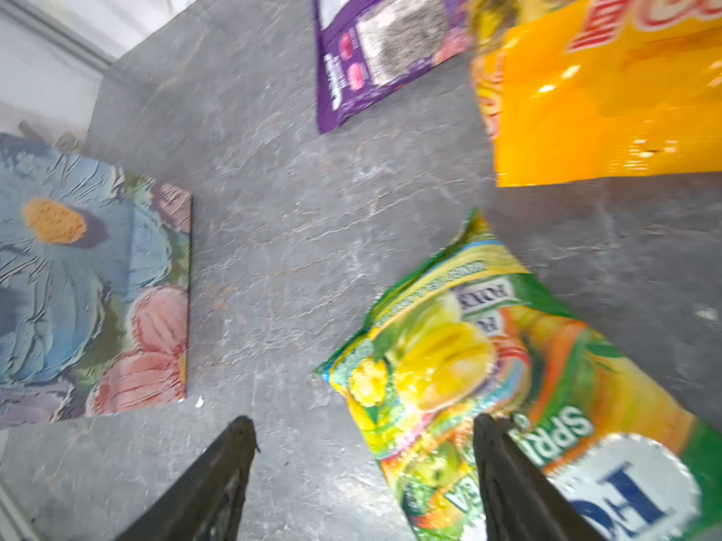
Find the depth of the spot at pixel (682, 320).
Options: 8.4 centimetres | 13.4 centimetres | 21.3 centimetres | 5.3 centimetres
13.4 centimetres
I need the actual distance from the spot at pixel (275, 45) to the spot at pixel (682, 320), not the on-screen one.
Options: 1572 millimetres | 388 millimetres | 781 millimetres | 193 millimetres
388 millimetres
